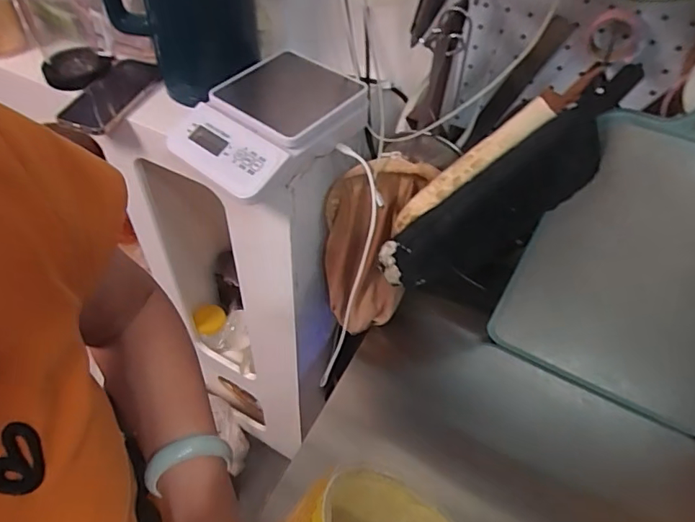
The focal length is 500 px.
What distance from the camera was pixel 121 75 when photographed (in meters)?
0.798

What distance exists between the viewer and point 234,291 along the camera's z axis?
1144 mm

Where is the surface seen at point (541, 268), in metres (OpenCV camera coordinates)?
(0.232, 0.009, 0.626)

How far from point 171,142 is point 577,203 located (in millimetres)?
476

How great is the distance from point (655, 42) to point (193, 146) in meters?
0.519

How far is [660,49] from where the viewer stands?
1.814 feet

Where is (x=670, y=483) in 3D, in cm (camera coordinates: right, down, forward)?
(46.9, 32.4, 77.4)

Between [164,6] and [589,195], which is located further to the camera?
[164,6]

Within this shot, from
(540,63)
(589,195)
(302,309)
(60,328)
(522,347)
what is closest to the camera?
(60,328)

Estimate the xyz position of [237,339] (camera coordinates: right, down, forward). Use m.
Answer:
(-0.260, 0.185, 1.164)

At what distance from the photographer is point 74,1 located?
708 mm

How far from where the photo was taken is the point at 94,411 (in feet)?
0.848

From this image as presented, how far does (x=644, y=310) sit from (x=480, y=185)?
290 mm

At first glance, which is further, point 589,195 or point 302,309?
point 302,309

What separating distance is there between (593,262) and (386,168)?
0.854ft

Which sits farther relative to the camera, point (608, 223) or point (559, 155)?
point (608, 223)

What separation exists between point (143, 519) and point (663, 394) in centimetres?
61.2

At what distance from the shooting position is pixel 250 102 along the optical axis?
660mm

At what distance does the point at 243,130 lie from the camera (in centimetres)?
59.6

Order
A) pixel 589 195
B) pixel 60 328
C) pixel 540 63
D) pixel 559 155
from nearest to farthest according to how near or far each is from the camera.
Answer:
pixel 60 328, pixel 559 155, pixel 589 195, pixel 540 63

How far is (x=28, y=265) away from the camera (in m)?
0.207

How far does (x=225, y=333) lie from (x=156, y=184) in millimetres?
437

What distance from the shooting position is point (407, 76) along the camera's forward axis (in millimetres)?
718
